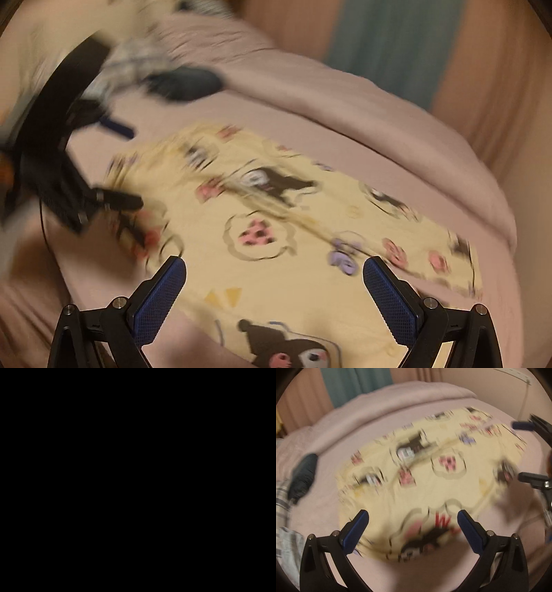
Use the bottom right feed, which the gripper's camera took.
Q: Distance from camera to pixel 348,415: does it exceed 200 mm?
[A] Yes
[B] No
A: A
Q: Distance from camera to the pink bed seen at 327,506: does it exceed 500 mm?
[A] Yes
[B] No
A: B
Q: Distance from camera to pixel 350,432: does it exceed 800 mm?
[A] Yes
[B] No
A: B
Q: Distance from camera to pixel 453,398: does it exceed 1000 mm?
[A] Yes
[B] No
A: B
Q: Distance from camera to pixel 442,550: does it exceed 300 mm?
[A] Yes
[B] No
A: B
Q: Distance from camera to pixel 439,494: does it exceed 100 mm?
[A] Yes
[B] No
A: A
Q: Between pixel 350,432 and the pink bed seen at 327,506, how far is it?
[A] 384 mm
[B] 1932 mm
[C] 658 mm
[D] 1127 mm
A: A
